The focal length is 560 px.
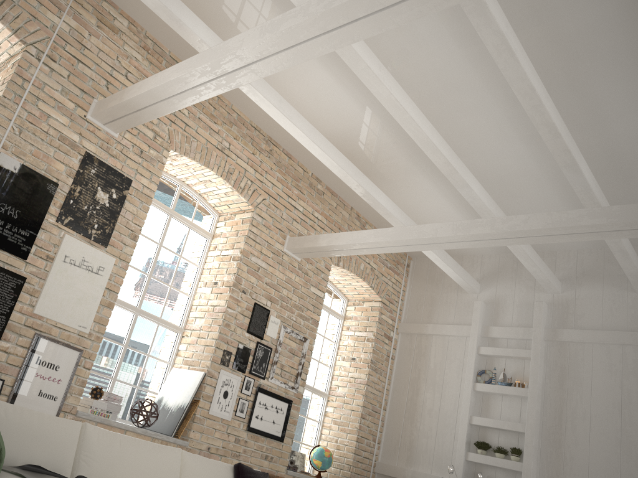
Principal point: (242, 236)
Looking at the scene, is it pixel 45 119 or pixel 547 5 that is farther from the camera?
pixel 45 119

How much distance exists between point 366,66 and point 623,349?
534cm

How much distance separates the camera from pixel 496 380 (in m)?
7.96

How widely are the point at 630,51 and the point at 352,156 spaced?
10.6 feet

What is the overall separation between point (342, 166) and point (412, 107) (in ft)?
4.24

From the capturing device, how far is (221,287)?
22.4 feet

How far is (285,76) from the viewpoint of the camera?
6178 millimetres

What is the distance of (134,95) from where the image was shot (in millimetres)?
4943

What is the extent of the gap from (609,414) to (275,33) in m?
6.42

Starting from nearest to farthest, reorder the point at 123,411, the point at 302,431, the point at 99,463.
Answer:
the point at 99,463, the point at 123,411, the point at 302,431

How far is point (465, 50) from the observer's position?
16.9ft

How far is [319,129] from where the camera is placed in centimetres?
693

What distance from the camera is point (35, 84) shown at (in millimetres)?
5128

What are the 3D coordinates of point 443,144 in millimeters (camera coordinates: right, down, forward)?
(2029, -928, 5594)

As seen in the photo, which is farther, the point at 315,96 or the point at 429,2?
the point at 315,96

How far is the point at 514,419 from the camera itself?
24.8ft

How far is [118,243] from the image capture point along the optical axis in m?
5.61

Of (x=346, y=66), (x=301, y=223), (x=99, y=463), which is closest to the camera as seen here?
(x=99, y=463)

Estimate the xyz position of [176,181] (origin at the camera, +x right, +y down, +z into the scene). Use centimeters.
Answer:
(-84, -70, 705)

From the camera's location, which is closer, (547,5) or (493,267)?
(547,5)

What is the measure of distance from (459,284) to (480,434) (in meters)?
2.17

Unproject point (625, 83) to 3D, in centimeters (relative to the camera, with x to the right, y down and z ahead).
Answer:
(346, -138, 501)

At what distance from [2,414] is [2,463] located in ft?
2.26
